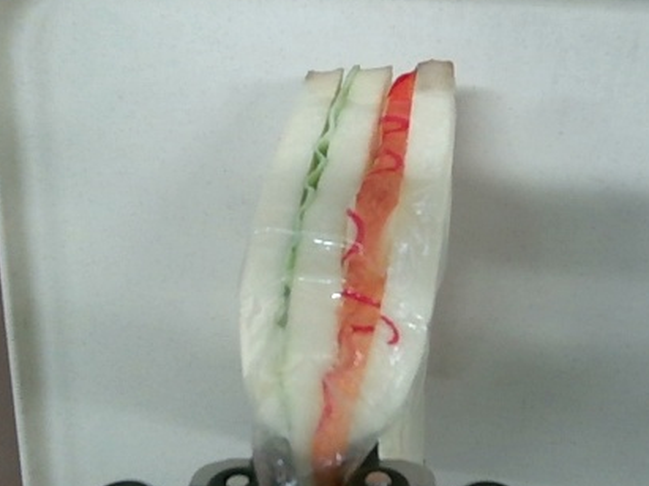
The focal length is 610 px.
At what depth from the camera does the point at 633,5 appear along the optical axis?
0.194 m

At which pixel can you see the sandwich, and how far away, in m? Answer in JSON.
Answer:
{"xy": [345, 284], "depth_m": 0.152}

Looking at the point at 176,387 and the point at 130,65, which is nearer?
the point at 130,65

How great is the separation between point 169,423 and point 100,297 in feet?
0.203

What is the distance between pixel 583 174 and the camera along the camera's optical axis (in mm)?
210

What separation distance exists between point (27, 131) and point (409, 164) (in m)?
0.161

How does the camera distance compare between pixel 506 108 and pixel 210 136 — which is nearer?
pixel 506 108

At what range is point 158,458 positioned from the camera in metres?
0.275

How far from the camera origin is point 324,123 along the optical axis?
177 mm

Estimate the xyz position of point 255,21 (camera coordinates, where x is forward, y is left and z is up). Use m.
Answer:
(0.219, 0.024, 0.079)

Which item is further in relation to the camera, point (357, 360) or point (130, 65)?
point (130, 65)

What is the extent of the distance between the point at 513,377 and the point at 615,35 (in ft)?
0.427

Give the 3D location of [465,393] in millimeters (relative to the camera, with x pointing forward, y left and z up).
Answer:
(240, -56, -60)

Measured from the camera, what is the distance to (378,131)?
0.173 m

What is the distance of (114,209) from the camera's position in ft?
0.813

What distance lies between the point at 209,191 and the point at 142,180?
0.027 metres

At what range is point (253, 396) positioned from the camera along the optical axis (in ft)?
0.483

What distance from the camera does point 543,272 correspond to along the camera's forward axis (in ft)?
0.728
